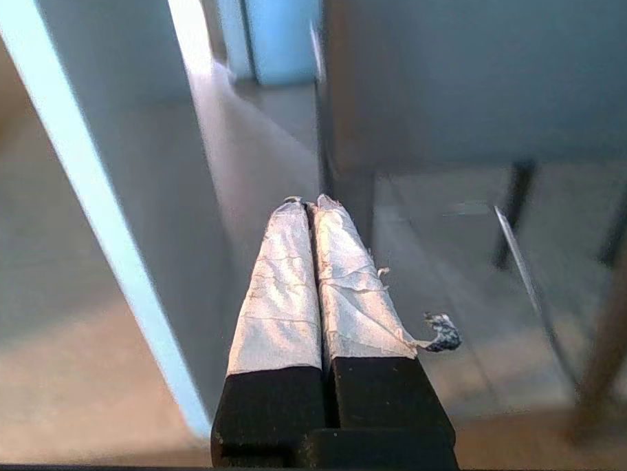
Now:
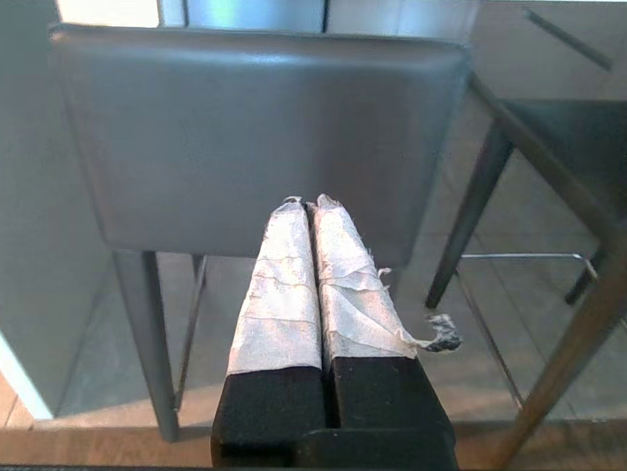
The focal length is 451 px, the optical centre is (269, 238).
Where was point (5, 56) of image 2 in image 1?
[141, 18]
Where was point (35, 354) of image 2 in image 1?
[196, 356]
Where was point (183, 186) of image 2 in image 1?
[473, 58]
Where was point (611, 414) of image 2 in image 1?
out of view
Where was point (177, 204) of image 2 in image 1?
[458, 88]
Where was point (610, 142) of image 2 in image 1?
out of view
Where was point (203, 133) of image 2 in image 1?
out of view
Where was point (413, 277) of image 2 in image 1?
[572, 236]
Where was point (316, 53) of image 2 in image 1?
out of view
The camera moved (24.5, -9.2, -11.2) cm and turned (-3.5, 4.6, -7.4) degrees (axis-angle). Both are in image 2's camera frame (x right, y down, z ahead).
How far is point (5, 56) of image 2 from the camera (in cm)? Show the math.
In image 1: (141, 18)
Lens distortion: small
With the camera's turn undone = (141, 18) rotated by (3.5, -4.6, 7.4) degrees = (129, -41)
Shift in x = 129 - 5 = 124 px
Pixels from centre = 129 - 269 = -140 px
Depth = (focal length * move right - pixels from centre * move ahead) / shift = (451 * 24.5 - (-140) * (-11.2)) / 124 = (11049.5 - 1568) / 124 = 9481.5 / 124 = 76.5 cm
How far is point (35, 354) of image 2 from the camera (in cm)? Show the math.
In image 1: (196, 356)
Lens distortion: small
With the camera's turn undone = (196, 356) rotated by (3.5, -4.6, 7.4) degrees = (147, 316)
Shift in x = 147 - 35 = 112 px
Pixels from centre = 147 - 269 = -122 px
Depth = (focal length * move right - pixels from centre * move ahead) / shift = (451 * 24.5 - (-122) * (-11.2)) / 112 = (11049.5 - 1366.4) / 112 = 9683.1 / 112 = 86.5 cm
